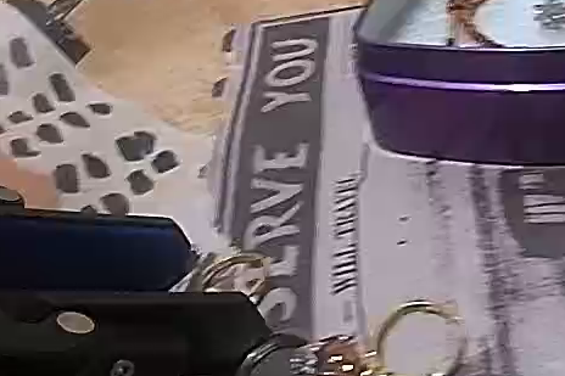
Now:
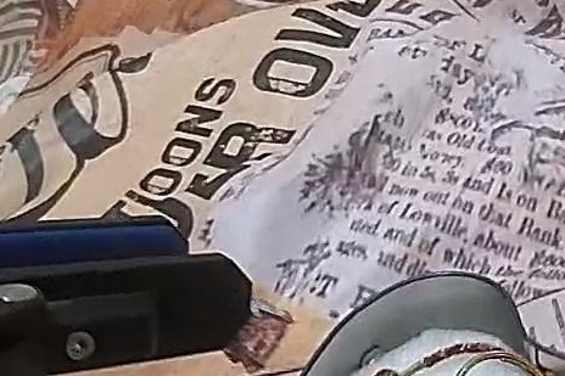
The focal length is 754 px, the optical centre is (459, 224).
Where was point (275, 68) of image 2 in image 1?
out of view
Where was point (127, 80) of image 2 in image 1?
out of view
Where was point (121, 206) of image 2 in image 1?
out of view
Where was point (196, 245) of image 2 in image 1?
out of view
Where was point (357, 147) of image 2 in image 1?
out of view
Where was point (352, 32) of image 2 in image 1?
out of view
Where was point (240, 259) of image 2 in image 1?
out of view
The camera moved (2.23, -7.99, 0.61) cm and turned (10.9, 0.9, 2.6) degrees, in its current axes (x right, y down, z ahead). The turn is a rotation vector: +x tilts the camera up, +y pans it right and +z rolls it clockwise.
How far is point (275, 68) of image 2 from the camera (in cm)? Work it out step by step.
In image 1: out of view, so can't triangulate
Depth by eye ≈ 36.2 cm
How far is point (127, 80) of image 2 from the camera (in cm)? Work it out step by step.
In image 1: out of view, so can't triangulate
Depth by eye ≈ 37.7 cm
